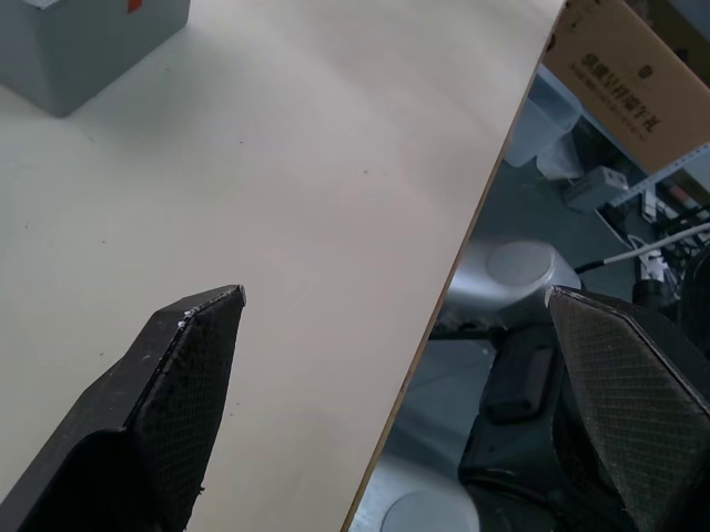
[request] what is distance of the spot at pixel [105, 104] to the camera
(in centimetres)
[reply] 14.9
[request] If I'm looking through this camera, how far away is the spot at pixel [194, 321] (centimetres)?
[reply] 7.5
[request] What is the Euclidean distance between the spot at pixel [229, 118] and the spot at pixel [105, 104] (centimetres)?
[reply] 4.2
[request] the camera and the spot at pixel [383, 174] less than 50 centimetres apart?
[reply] Yep
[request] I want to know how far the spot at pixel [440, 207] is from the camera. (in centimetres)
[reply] 20.4
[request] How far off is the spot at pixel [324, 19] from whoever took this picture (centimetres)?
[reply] 22.3
